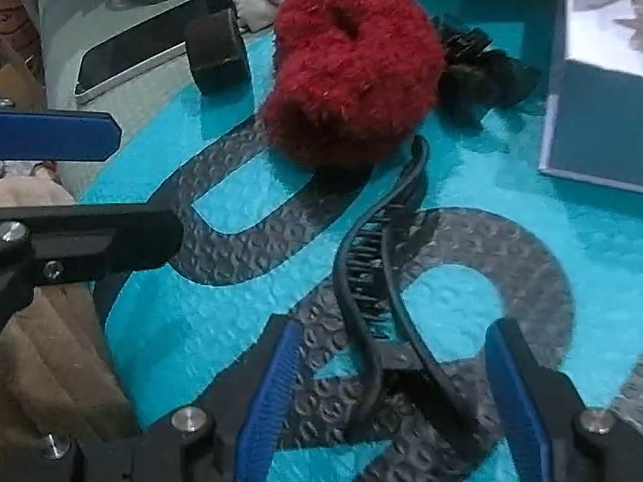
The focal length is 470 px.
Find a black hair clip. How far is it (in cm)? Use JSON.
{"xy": [481, 78], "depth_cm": 19.2}
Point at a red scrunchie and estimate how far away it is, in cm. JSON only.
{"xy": [361, 57], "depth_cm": 17.0}
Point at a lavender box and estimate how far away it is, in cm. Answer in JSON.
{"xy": [627, 123], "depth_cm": 15.1}
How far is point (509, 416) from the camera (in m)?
0.10
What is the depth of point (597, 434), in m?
0.07
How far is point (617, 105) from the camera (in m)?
0.15
